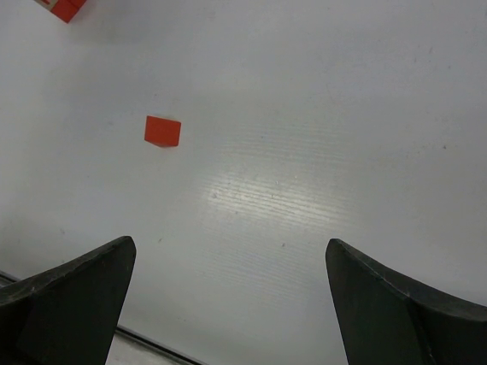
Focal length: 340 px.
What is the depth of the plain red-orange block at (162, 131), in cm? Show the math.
True span ~ 3.9 cm
Endpoints: (145, 130), (180, 134)
Apparent span = sqrt((180 - 145)**2 + (134 - 130)**2) = 35 px
Distance = focal length * true span / apparent span = 340 * 3.9 / 35 = 37.9 cm
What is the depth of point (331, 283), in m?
0.140
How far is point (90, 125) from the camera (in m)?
0.453
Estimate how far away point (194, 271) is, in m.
0.359
